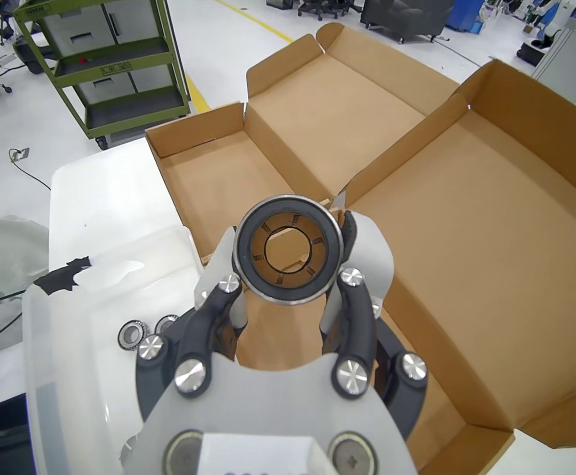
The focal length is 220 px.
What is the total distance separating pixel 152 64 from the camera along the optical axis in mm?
1118

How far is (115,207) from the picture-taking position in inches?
15.57

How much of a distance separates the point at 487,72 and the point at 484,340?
28.2cm

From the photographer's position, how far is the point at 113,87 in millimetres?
1318

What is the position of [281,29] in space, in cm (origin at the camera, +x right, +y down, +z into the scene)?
(1.8, -234.5, 242.1)

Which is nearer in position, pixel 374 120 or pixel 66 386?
pixel 66 386

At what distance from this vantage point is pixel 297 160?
369 mm

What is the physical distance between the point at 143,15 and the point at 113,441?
1.822m

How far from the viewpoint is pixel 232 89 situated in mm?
1650

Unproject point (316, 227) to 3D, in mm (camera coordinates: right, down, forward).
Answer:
(17, 0, 103)

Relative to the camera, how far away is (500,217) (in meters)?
0.211

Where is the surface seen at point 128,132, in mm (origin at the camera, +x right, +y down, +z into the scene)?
(-992, -625, 1368)

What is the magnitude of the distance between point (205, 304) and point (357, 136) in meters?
0.363

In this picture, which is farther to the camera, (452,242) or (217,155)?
(217,155)

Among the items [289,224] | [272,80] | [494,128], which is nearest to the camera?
[289,224]

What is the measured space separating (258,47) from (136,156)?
2363mm

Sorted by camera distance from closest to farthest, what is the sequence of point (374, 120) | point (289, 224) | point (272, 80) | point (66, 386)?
point (289, 224), point (66, 386), point (374, 120), point (272, 80)

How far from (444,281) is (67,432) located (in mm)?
479

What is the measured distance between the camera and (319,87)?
41.3 cm

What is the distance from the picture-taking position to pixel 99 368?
262 mm

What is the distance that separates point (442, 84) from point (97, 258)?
535mm

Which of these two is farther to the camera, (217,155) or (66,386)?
(217,155)

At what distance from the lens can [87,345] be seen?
0.902 ft
